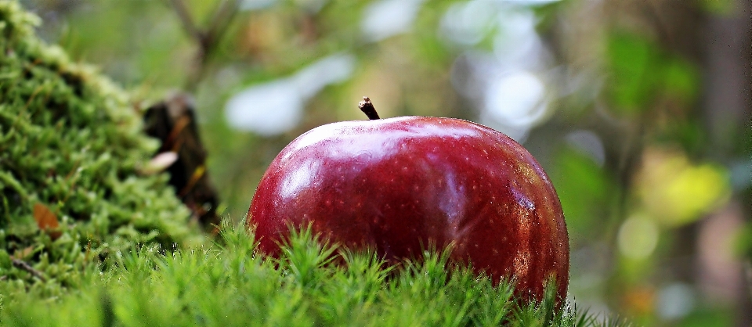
<question>quick check: the point at [126, 170] or the red apple closer to cam?</question>
<answer>red apple</answer>
<question>Quick one: depth of the point at [335, 162] (cm)? Round it. Number only.</question>
<answer>22</answer>
<question>please estimate depth for the point at [312, 193]
Report lengths in cm. Round it. Number only.</question>
<answer>22</answer>
<question>Checking: how far is the point at [350, 160] from my camera right now (cm)? Round it. Number only.</question>
<answer>22</answer>
